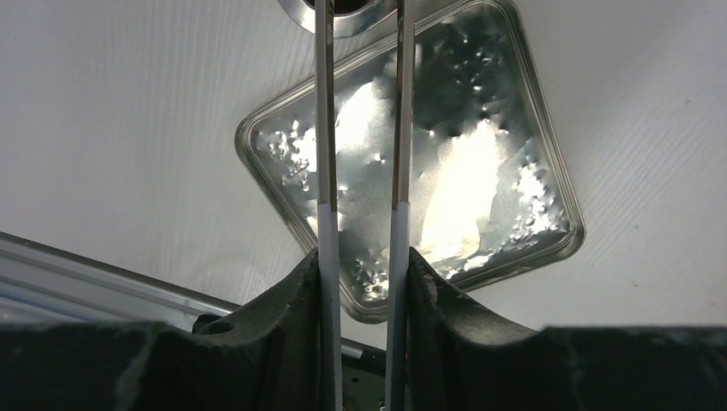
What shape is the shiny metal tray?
It is a rectangle with rounded corners.
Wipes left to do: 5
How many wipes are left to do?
5 wipes
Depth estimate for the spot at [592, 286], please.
11.1 in.
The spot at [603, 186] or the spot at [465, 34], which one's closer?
The spot at [465, 34].
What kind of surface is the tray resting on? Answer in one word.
Table
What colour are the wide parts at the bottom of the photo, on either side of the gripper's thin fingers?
Black
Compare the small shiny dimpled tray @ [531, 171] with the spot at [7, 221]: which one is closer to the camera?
The small shiny dimpled tray @ [531, 171].
